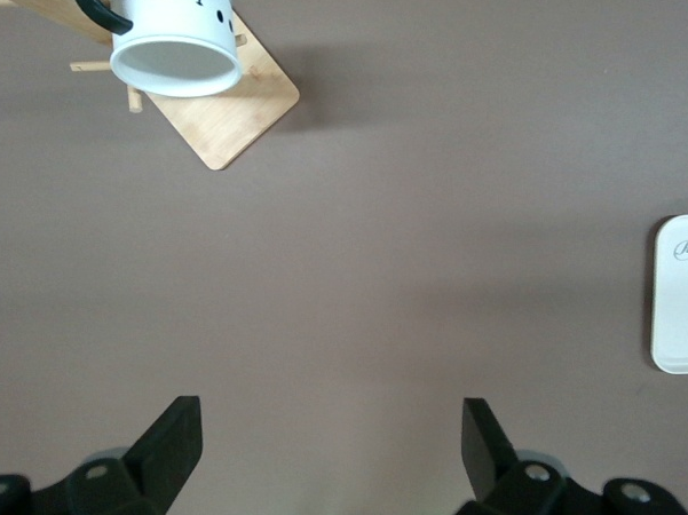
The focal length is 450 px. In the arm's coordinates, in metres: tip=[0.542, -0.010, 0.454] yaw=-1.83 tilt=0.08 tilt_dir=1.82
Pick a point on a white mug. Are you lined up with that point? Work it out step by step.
White mug: at (168, 21)
Spot straight below the gripper: (376, 256)
Gap right in the picture ≈ -0.130 m
Gap up in the picture ≈ 0.207 m
Picture right, in the arm's axes = (cos(yaw), sin(yaw)) = (cos(-1.83), sin(-1.83)) = (-0.256, -0.967)
Picture up, in the arm's axes = (-sin(yaw), cos(yaw)) = (0.967, -0.256)
Move = gap right × picture right + gap up × picture up = -0.130 × (-0.256, -0.967) + 0.207 × (0.967, -0.256) = (0.233, 0.073) m
New position = tip + move = (0.542, -0.010) + (0.233, 0.073) = (0.775, 0.063) m
Distance to move = √(0.233² + 0.073²) = 0.244 m
Lined up (within 0.02 m)? 0.244 ≥ 0.02, so no
